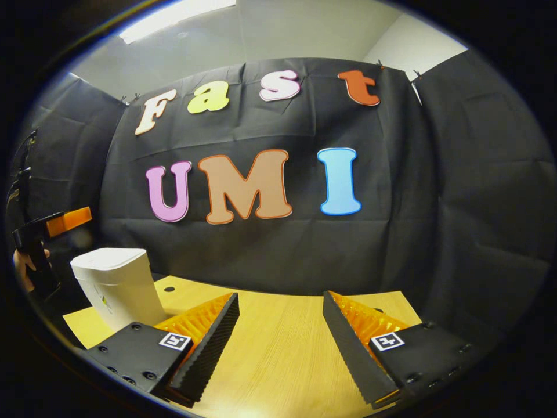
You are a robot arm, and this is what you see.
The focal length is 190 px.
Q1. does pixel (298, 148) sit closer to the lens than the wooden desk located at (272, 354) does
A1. no

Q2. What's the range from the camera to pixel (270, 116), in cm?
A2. Roughly 74 cm from the viewpoint.

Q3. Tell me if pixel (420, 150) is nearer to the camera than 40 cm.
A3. no

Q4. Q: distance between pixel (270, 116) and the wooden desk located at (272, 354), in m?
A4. Straight line: 0.95 m.

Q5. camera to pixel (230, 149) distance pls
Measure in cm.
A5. Roughly 76 cm.

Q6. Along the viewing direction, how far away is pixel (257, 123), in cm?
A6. Pixel (257, 123) sits about 75 cm away.

